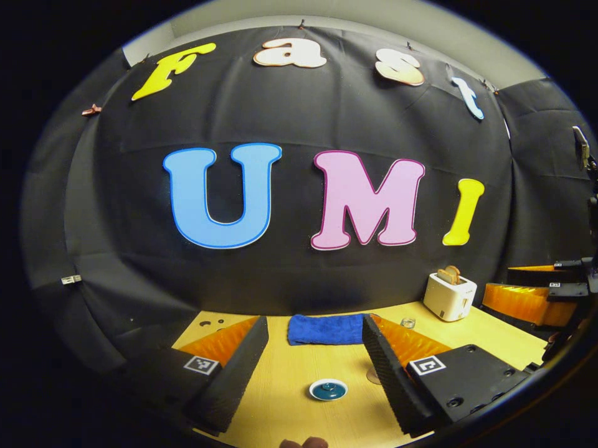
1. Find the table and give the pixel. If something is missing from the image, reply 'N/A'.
298,373
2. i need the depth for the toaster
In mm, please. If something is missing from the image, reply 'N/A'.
~469 millimetres
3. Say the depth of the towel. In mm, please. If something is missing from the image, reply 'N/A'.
~546 millimetres
